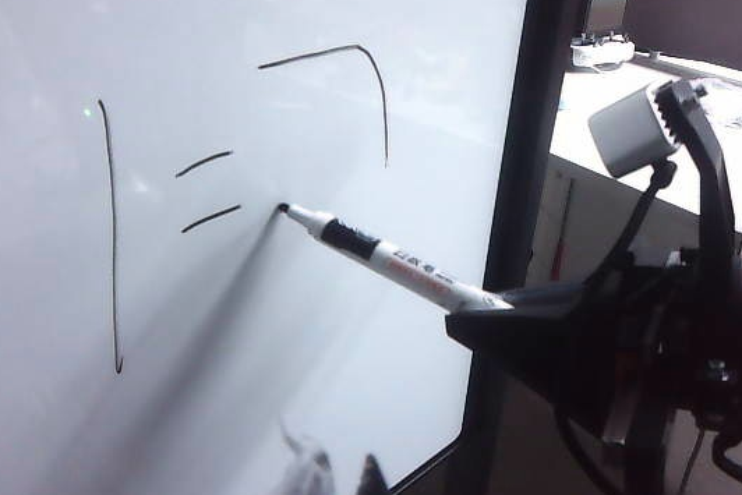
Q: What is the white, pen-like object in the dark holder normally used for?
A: It is normally used for writing or drawing.
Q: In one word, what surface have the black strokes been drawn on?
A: Whiteboard
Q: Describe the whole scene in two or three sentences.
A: A white marker with a black band is held in a dark holder, its tip at the surface of a whiteboard with a dark frame. Several black strokes are already drawn, including a long vertical line, two short slanted lines and a bent line. A small grey device is mounted on the dark hardware at the right, with a bright tabletop behind it.
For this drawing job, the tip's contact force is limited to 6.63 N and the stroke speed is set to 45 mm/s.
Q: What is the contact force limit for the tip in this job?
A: The contact force limit is 6.63 N.
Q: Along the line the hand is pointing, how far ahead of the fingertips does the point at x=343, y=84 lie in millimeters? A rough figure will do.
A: Roughly 253 mm
